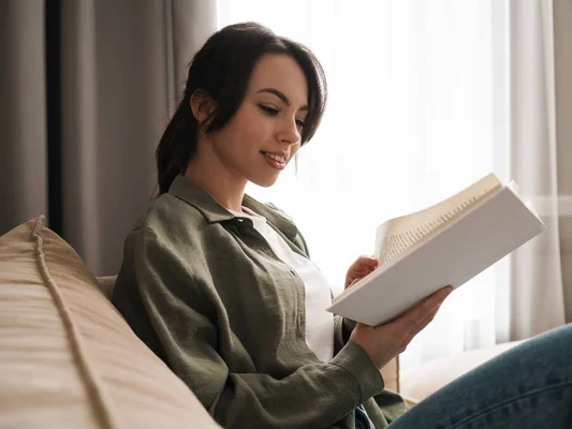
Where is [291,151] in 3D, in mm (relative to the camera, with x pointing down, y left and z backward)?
(-108, -9, -1064)

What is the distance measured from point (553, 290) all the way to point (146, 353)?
172cm

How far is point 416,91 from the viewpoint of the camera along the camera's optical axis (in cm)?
188

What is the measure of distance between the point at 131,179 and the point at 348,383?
84 cm

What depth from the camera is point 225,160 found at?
103cm

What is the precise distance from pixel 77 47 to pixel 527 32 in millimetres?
1415

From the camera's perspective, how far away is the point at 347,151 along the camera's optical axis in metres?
1.79

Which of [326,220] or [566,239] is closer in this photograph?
[326,220]

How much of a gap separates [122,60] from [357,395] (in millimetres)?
1000

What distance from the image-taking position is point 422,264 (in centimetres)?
69

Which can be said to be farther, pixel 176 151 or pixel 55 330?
pixel 176 151

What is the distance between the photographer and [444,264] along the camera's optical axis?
71cm

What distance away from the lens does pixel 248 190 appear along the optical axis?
164cm

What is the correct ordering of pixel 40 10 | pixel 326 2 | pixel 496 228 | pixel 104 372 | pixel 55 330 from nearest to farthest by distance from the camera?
pixel 104 372 → pixel 55 330 → pixel 496 228 → pixel 40 10 → pixel 326 2

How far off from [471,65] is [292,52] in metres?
1.08

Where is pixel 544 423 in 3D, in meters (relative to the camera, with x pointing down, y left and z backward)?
(0.20, -0.25, -0.60)

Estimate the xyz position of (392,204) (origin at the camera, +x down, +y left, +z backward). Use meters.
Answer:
(-0.03, -0.32, -1.85)

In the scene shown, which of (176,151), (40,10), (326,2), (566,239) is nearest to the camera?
(176,151)

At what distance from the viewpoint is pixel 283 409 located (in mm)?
780

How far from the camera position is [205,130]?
3.34ft

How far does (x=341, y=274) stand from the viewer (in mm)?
1770

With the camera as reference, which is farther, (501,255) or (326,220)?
(326,220)

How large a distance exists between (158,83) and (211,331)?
0.82m
